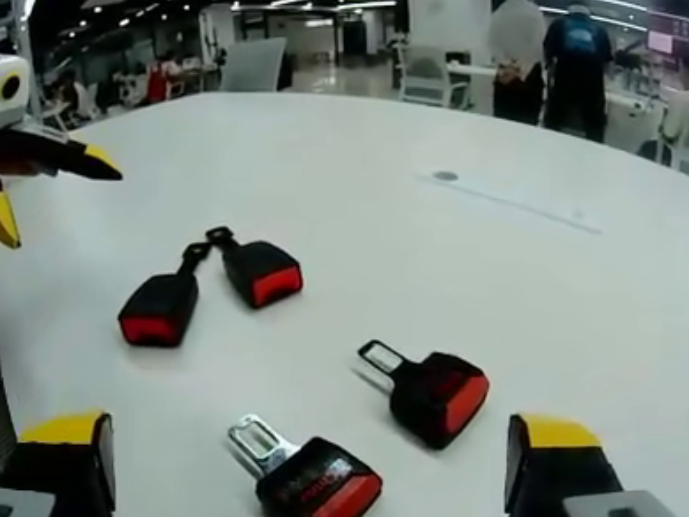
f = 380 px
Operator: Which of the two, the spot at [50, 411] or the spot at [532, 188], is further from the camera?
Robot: the spot at [532, 188]
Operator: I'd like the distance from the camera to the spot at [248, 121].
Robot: about 1.032 m
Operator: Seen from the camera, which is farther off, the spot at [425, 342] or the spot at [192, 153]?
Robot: the spot at [192, 153]
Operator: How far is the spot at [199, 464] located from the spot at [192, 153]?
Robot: about 0.728 m
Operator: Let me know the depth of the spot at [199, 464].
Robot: about 0.183 m
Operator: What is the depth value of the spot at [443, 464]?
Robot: about 0.185 m
